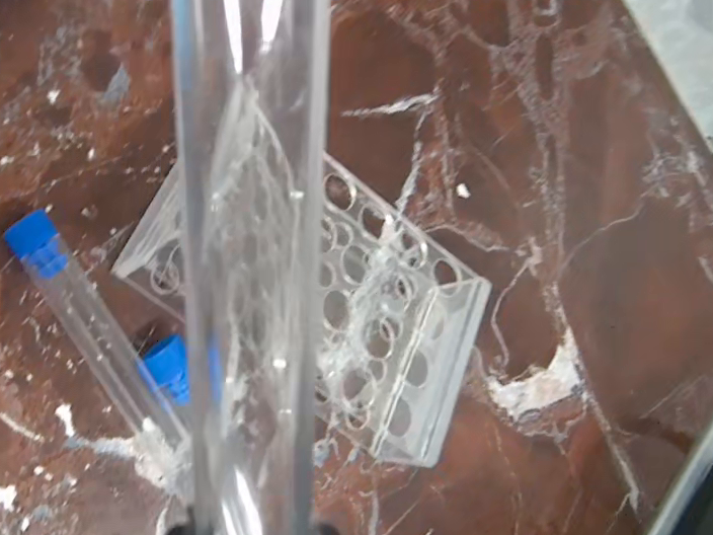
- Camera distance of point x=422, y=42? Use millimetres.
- 348 mm
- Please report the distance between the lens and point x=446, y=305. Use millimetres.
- 318 mm
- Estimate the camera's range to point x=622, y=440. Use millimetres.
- 380 mm
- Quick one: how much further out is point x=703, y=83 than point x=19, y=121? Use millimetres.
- 300 mm
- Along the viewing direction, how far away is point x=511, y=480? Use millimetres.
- 335 mm
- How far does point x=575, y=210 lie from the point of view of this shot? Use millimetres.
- 390 mm
